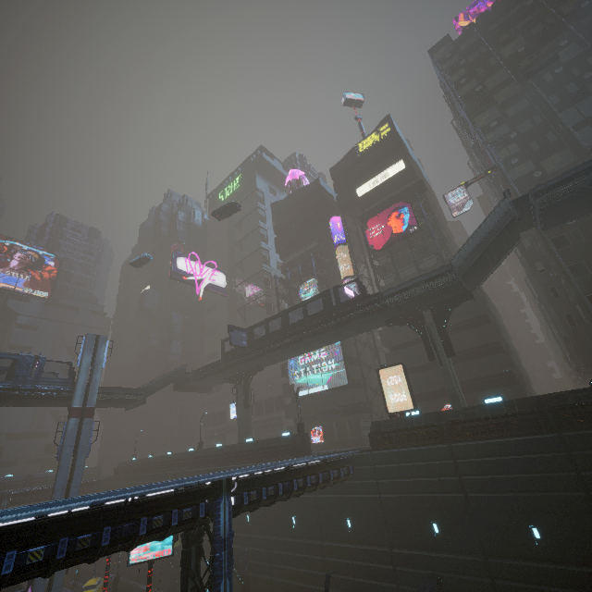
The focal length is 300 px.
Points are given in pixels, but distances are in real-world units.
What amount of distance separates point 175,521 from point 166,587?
33640 mm

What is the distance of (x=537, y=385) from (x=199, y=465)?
67.8 metres

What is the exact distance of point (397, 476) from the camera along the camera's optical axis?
21.5 metres

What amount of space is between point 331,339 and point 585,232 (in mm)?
25009

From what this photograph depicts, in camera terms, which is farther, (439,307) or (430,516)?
(439,307)

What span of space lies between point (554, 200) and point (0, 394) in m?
49.0

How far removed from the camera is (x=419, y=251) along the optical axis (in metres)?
35.0

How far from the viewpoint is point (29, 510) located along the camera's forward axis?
1060 cm

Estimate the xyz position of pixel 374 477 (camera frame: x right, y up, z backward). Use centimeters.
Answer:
(594, -1382, -2250)

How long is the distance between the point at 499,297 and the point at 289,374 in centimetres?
6189

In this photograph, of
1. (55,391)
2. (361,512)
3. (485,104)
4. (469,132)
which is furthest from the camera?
(469,132)

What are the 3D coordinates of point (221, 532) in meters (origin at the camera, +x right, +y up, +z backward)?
(-3.54, -11.22, -14.05)

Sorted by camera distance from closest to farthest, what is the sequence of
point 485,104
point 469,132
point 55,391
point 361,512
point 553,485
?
point 553,485, point 361,512, point 55,391, point 485,104, point 469,132

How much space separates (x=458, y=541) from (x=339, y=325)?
57.9 feet

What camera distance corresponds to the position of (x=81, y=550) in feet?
34.4

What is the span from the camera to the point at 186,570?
14.7 m

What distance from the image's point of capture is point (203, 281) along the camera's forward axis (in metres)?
65.4

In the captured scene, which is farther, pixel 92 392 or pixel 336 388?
pixel 336 388

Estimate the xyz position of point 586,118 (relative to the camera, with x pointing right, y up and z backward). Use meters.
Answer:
(27.70, 16.87, -28.19)

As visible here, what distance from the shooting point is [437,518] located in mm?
19391

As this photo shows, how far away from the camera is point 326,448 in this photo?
123 ft

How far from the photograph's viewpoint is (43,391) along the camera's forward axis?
98.6 ft

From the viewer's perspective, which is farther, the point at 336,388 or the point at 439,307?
the point at 336,388
